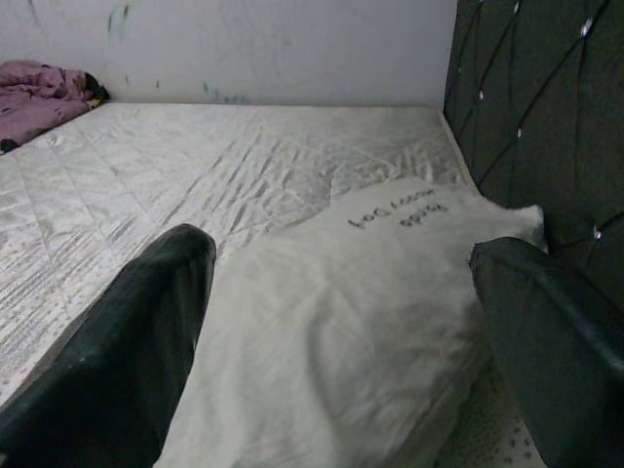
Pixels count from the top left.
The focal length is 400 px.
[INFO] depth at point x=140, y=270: 0.072 metres.
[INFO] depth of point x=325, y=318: 0.358 metres.
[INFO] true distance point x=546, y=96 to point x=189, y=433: 0.597 metres.
